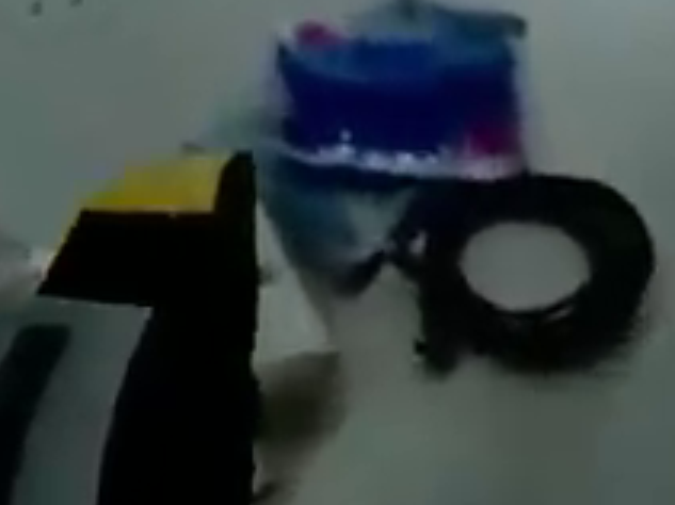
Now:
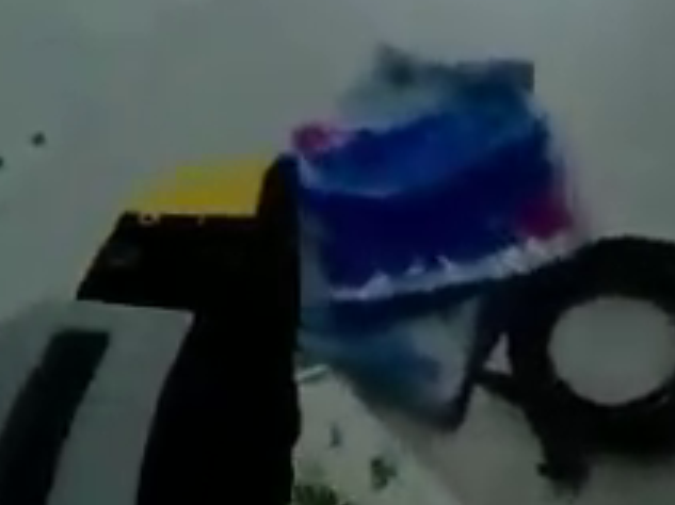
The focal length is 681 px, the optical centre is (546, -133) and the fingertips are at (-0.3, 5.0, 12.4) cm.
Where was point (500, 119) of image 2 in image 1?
[474, 46]
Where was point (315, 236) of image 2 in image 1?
[288, 103]
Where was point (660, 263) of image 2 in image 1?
[590, 205]
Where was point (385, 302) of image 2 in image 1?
[331, 169]
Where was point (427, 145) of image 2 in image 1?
[408, 58]
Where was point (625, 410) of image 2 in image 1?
[518, 317]
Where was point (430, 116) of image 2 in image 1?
[421, 42]
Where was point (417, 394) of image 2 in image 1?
[329, 253]
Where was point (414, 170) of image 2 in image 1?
[388, 71]
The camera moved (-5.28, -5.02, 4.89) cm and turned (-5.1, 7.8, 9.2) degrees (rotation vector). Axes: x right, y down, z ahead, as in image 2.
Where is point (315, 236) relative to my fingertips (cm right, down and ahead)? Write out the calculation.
In image 1: (288, 103)
Lens distortion: too large to triangulate
Estimated depth ≈ 26.4 cm
Right of the camera ≈ -10.6 cm
Down from the camera ≈ 16.8 cm
Offset = (right, down, depth) − fingertips = (-10.6, 16.8, 26.4) − (-0.3, 5.0, 12.4) = (-10.3, 11.8, 14.0) cm
If I closed now, would that point be between the fingertips? no
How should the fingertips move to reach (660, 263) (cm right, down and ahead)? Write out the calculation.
In image 1: (590, 205)
Lens distortion: too large to triangulate
Estimated depth ≈ 28.6 cm
Right of the camera ≈ 5.5 cm
Down from the camera ≈ 19.1 cm
Offset = (right, down, depth) − fingertips = (5.5, 19.1, 28.6) − (-0.3, 5.0, 12.4) = (5.8, 14.1, 16.2) cm
If I closed now, would that point be between the fingertips? no
